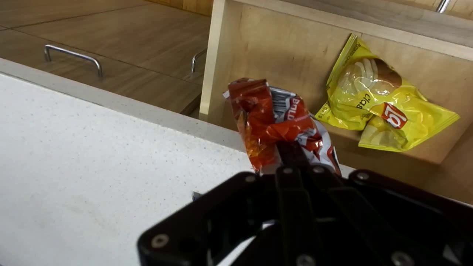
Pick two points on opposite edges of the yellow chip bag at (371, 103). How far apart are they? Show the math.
Actual size ≈ 15.3 cm
Edge pixels: (331, 72), (421, 143)
Size in the image = √((421 − 331)² + (143 − 72)²) = 115 px
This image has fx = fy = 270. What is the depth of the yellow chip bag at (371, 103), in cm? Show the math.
Distance = focal length × actual size ÷ size in the image = 270 × 15.3 ÷ 115 = 35.9 cm
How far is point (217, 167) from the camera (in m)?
0.318
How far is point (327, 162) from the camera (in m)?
0.163
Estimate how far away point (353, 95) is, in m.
0.375
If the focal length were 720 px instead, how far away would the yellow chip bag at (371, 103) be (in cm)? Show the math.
Distance = focal length × actual size ÷ size in the image = 720 × 15.3 ÷ 115 = 95.8 cm
